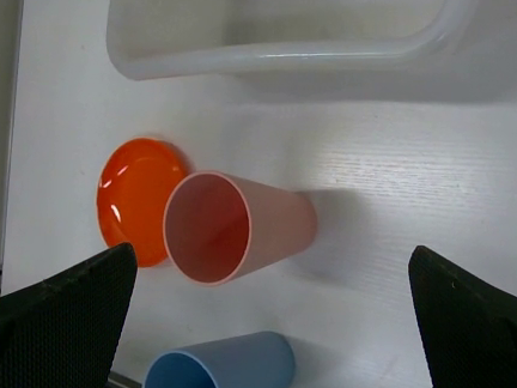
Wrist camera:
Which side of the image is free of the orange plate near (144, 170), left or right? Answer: right
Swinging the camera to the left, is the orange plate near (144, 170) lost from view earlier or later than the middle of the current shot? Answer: later
